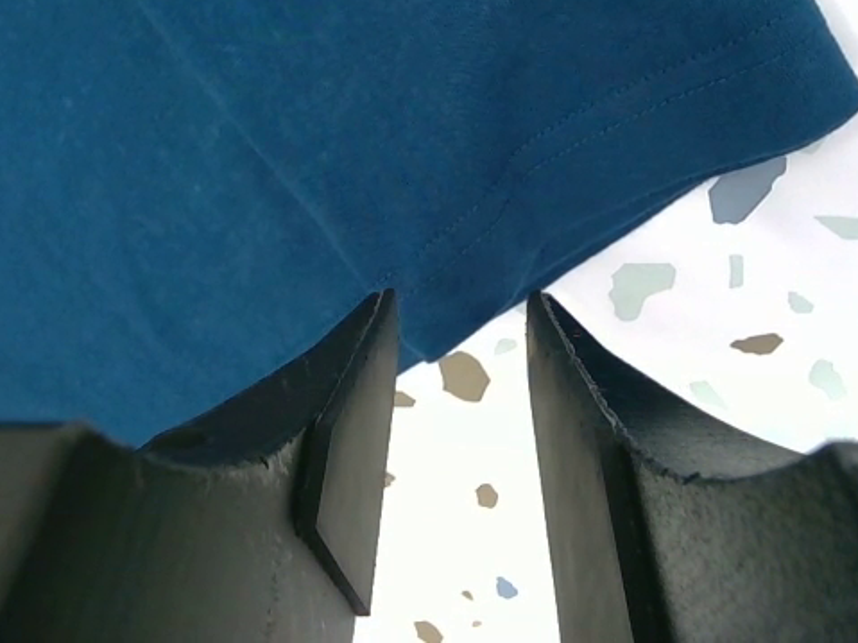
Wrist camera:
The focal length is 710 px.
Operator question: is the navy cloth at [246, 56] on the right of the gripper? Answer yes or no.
no
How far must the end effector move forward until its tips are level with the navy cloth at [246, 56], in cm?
5.5 cm
